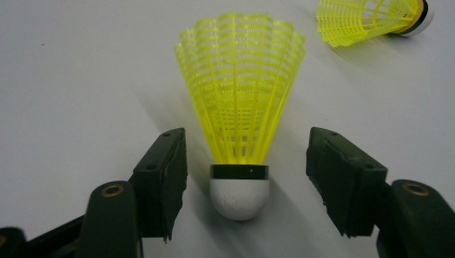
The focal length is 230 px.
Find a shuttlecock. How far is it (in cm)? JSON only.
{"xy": [353, 19], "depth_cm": 18.4}
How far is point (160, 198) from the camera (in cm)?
6.3
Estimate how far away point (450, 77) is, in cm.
17.2
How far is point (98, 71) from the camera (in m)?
0.145
